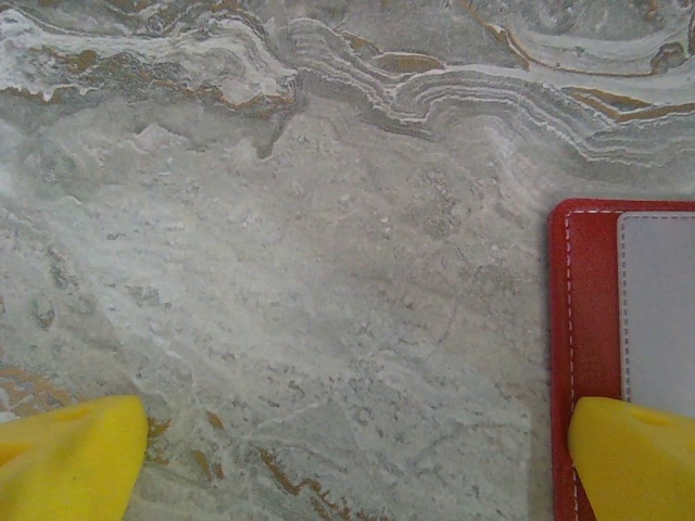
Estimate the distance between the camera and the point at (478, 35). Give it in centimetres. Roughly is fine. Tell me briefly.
11 centimeters, roughly.
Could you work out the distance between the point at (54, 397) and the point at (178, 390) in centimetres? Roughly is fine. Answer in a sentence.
My estimate is 3 centimeters.
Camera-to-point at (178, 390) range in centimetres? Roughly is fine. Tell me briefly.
Estimated at 10 centimeters.
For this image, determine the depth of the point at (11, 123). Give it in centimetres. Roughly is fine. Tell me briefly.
Roughly 10 centimeters.
